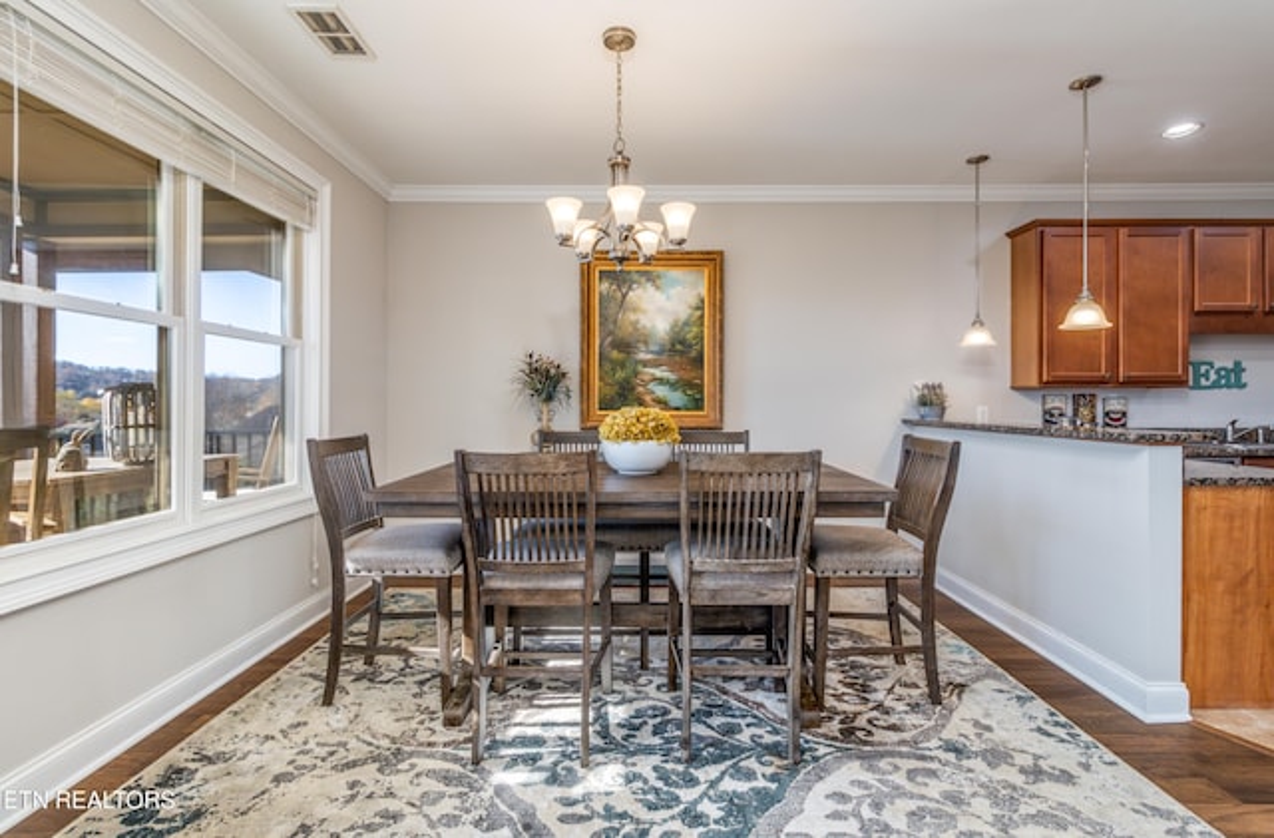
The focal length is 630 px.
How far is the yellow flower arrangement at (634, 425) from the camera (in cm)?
260.7
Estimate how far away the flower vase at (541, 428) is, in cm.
428.9
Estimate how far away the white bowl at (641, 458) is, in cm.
261.1
